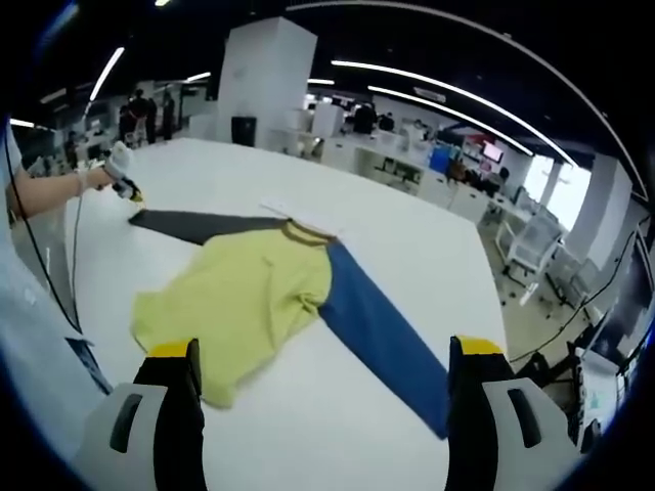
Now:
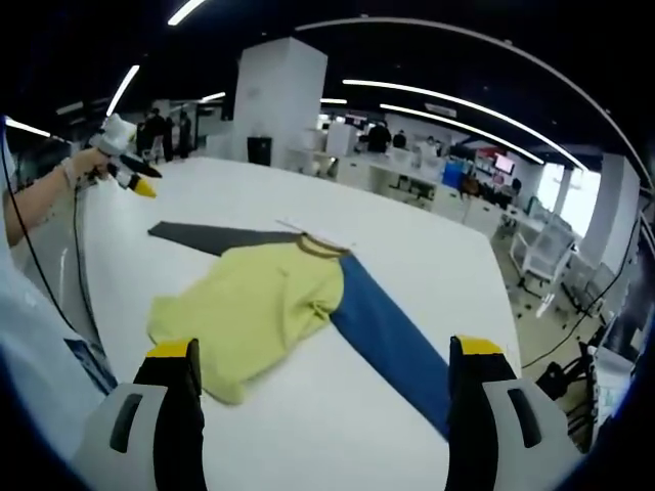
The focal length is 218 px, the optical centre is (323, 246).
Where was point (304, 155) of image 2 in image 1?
[289, 136]
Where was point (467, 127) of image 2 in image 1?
[457, 113]
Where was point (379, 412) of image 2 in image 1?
[371, 409]
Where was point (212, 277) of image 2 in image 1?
[195, 269]
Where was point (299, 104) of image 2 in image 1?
[285, 85]
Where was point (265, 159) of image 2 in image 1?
[249, 139]
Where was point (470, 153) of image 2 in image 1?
[457, 139]
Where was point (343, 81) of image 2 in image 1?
[332, 62]
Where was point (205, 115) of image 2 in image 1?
[189, 95]
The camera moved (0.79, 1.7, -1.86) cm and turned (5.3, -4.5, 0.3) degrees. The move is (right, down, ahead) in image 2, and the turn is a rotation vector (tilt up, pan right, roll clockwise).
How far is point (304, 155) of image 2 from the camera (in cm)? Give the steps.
Same point in image 1: (289, 136)
Lens distortion: too large to triangulate
Depth ~ 314.3 cm
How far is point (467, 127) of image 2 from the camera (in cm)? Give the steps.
Same point in image 1: (457, 113)
Lens distortion: too large to triangulate
Depth ~ 423.3 cm
